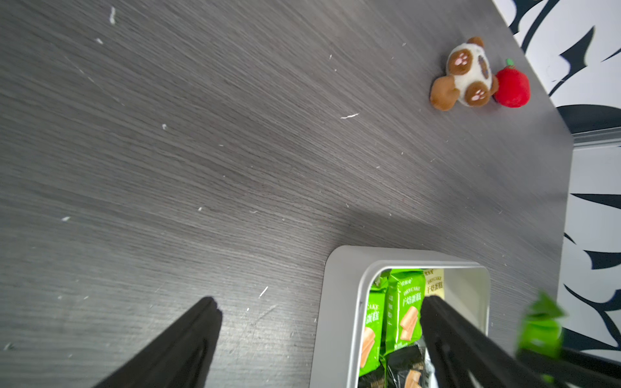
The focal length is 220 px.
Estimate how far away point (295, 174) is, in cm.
19.5
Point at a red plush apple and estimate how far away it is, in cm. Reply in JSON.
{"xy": [512, 96], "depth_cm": 35.1}
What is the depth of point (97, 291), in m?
0.132
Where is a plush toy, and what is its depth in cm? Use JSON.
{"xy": [469, 85], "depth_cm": 28.0}
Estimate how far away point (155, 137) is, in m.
0.146
